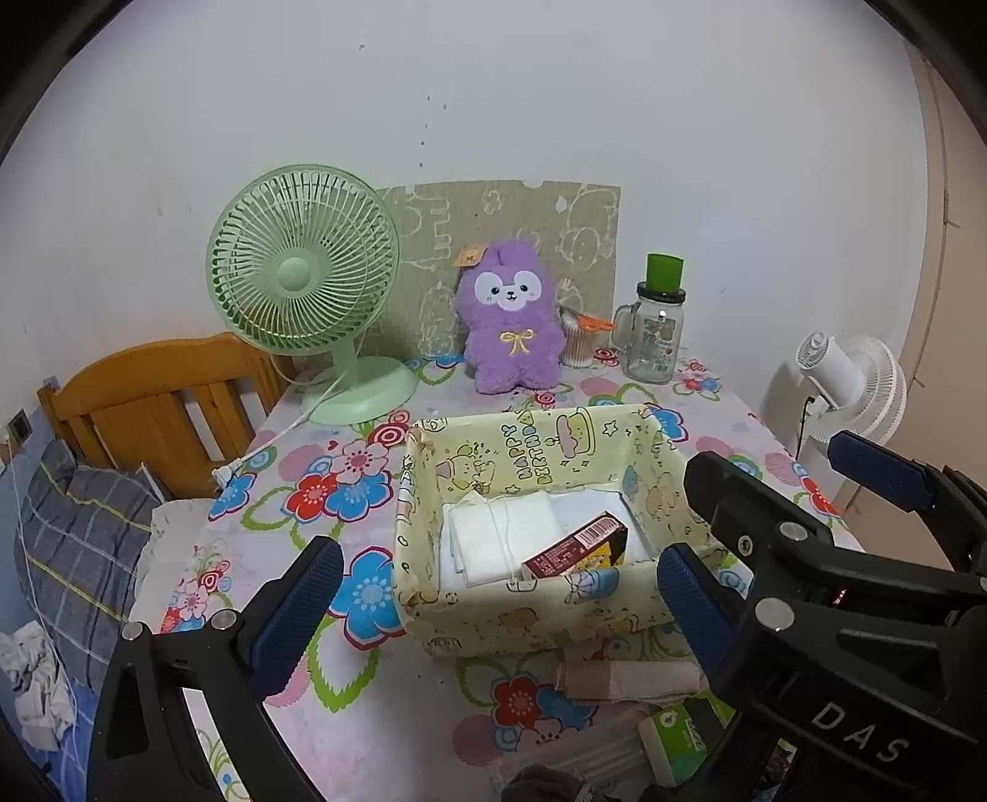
For the rolled beige cloth versus the green cup, the deeper object is the green cup.
The real-world distance between the yellow cartoon-print box at [511, 610] and the cotton-swab pot at [576, 346] is approximately 45.7cm.
The width of the purple plush toy is 12.9cm.
Of the yellow cartoon-print box and the small red-brown carton, the more distant from the viewpoint is the small red-brown carton.
